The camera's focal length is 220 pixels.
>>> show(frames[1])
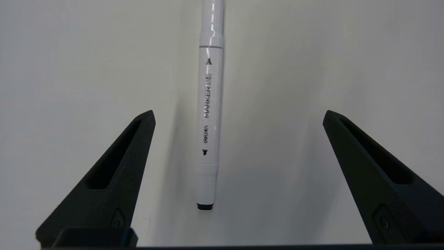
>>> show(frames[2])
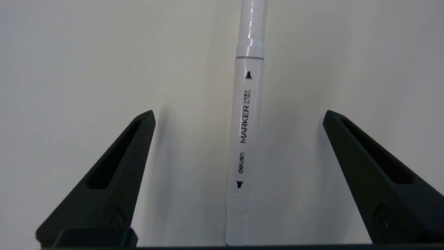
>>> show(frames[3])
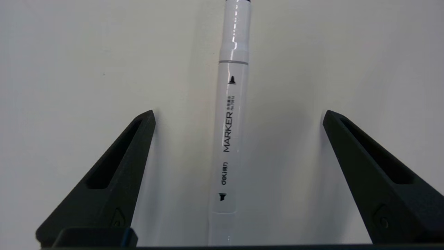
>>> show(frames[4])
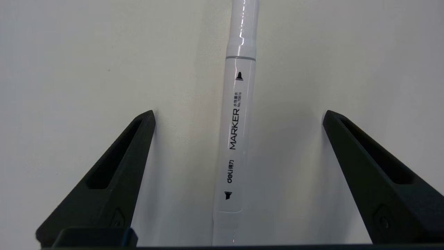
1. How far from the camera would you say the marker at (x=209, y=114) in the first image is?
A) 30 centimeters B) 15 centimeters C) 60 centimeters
B)
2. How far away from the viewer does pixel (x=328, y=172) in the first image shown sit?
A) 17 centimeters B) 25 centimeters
A)
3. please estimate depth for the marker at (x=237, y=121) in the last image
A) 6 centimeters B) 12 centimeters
B)
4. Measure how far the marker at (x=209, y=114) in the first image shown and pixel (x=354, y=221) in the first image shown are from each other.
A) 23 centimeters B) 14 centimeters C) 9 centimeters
B)
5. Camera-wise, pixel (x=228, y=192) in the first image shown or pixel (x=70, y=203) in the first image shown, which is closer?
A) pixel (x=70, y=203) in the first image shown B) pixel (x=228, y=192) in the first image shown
A)
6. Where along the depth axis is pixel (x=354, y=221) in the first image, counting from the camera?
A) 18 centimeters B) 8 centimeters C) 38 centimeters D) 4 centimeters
A)
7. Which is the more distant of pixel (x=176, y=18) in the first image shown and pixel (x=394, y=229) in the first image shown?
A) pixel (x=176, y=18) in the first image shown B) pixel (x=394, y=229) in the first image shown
A)
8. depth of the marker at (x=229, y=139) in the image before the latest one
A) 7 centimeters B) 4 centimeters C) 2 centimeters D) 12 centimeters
D)
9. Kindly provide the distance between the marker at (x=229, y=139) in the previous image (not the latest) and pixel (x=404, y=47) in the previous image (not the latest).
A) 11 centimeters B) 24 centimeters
A)
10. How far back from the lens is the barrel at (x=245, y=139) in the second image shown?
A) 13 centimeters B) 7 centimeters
A)
